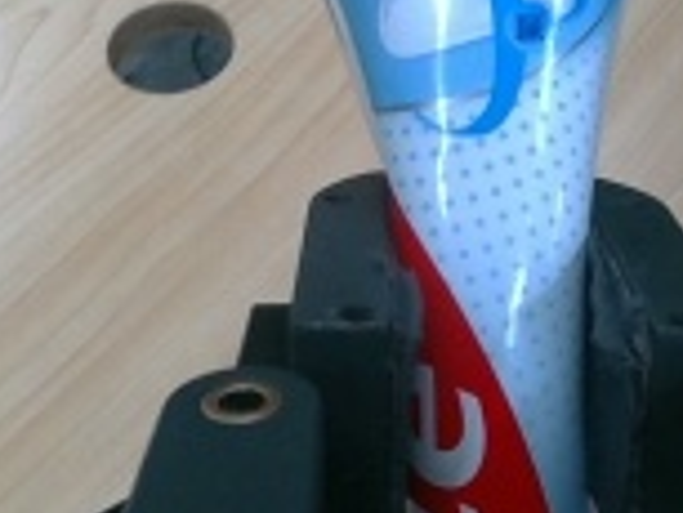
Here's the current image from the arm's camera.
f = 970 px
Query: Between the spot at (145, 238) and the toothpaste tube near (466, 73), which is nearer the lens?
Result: toothpaste tube near (466, 73)
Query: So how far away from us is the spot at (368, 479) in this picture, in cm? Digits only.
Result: 8.0
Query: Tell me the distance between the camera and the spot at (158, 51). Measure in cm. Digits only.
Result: 39.9
